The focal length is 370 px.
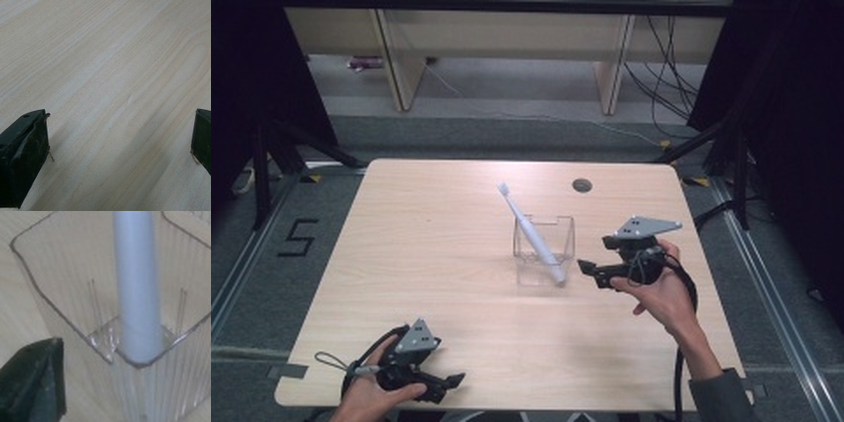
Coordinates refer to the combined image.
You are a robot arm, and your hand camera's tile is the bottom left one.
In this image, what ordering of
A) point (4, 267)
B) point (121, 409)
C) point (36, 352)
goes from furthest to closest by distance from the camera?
point (4, 267)
point (121, 409)
point (36, 352)

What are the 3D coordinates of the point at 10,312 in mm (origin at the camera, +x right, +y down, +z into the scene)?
(-77, -3, 312)

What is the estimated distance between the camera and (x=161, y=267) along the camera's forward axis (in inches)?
9.78

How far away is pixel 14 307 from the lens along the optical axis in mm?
316

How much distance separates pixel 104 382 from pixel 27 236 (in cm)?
9.0

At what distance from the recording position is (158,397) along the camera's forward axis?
0.18 meters

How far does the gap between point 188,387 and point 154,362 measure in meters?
0.06

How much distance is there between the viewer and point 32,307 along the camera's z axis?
1.028ft

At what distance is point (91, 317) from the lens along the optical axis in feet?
0.91

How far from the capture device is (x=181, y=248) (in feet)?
0.73

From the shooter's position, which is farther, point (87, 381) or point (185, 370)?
point (87, 381)

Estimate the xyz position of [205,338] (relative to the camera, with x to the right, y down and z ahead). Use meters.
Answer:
(0.047, 0.011, 0.167)

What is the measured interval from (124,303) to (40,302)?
48 millimetres

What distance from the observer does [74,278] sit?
0.25 meters

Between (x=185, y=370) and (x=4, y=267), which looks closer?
(x=185, y=370)

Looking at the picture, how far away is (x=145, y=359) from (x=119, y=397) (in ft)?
0.11

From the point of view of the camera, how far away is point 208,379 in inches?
8.51

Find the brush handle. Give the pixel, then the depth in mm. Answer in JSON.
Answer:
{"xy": [138, 262], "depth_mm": 210}
